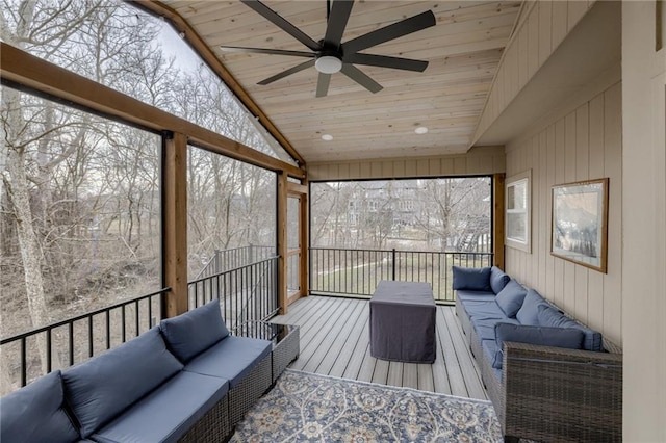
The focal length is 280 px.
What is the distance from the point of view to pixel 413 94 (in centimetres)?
350

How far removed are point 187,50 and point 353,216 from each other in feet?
16.6

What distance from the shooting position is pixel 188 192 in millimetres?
3086

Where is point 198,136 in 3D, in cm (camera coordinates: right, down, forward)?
(-134, -84, 276)

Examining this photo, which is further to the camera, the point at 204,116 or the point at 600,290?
the point at 204,116

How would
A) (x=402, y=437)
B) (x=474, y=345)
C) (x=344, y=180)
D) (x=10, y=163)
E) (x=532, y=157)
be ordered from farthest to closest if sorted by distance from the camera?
(x=344, y=180), (x=532, y=157), (x=474, y=345), (x=402, y=437), (x=10, y=163)

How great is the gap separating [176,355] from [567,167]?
3.90 meters

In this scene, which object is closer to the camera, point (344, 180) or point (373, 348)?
point (373, 348)

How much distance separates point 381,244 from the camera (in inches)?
281

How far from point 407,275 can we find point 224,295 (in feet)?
13.2

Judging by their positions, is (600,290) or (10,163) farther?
(600,290)

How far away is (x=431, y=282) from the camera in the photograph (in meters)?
5.77

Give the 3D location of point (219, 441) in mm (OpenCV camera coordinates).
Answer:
(-760, 1469, 1857)

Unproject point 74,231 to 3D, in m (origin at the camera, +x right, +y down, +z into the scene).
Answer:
(-1.83, 0.07, 1.97)

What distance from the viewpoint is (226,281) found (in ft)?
11.9

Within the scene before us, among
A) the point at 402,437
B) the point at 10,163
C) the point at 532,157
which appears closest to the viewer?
the point at 10,163

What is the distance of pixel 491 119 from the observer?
10.8ft

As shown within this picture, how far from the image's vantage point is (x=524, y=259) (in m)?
3.85

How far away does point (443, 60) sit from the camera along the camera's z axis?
9.86 ft

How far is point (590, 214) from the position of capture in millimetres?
2334

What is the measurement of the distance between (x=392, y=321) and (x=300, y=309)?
2200 millimetres

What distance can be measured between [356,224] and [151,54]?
18.0 feet

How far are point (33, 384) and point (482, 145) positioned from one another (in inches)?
213
